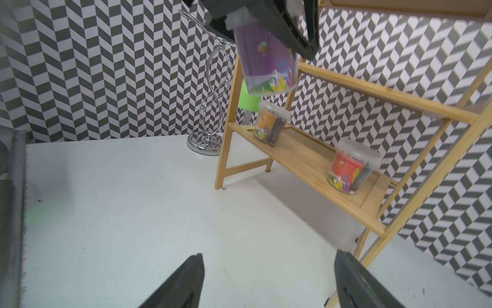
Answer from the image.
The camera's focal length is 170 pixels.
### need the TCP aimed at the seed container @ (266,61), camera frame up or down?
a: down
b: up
b

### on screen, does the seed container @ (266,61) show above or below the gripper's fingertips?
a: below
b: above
b

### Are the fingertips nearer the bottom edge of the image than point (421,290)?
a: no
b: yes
a

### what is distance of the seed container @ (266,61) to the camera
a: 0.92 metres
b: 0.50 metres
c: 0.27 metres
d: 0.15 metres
d

